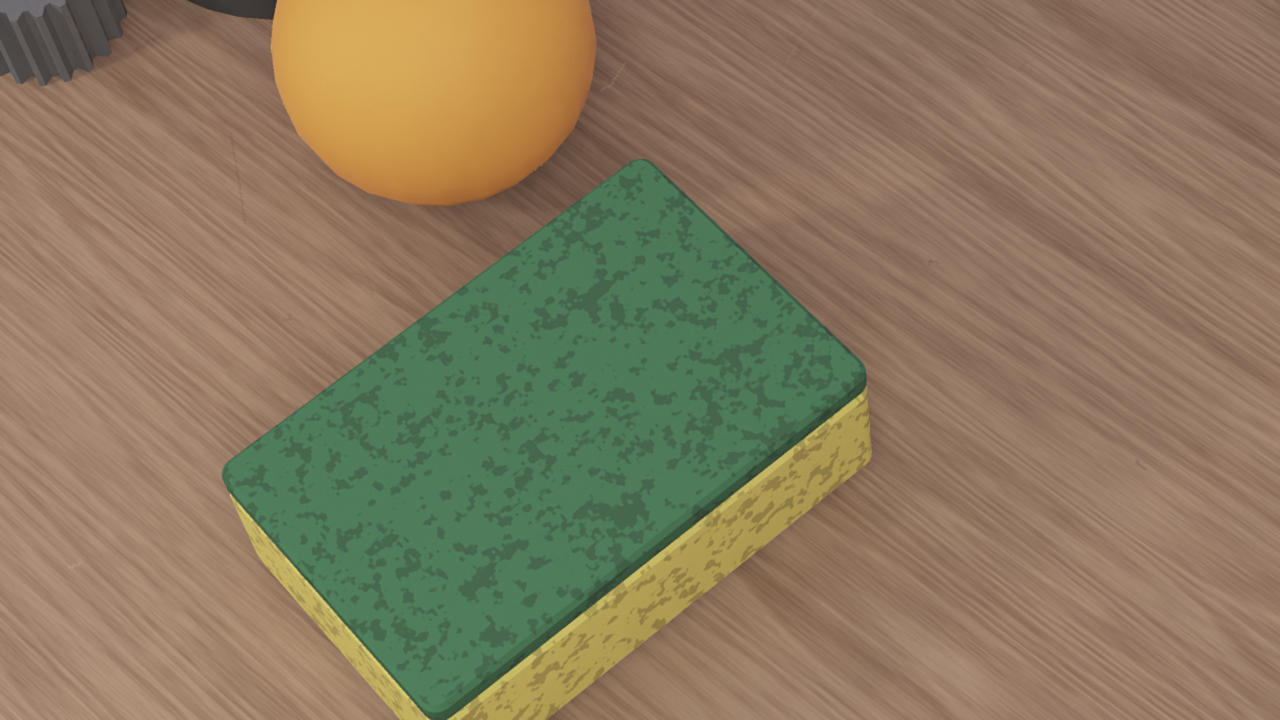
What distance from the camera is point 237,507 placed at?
0.584 m

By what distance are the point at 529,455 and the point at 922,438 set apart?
0.084 meters

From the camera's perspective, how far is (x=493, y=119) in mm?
604

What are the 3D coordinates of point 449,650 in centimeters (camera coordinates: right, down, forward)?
(-3.5, 5.3, 55.4)

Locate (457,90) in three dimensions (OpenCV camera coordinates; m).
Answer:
(-0.036, -0.053, 0.599)

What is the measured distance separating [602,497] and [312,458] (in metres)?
0.057

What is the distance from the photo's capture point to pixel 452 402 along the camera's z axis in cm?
58.0

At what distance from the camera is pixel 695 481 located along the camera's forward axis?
56.7 cm

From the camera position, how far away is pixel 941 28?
0.657 meters

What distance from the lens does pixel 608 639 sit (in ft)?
1.890

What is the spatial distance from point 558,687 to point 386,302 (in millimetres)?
102

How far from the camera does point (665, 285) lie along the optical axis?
0.589 metres

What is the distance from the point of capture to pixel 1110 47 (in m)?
0.650

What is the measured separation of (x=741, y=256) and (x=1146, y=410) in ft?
0.287

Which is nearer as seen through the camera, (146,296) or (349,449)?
(349,449)

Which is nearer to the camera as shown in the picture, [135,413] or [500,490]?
[500,490]

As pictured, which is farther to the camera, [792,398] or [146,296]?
[146,296]
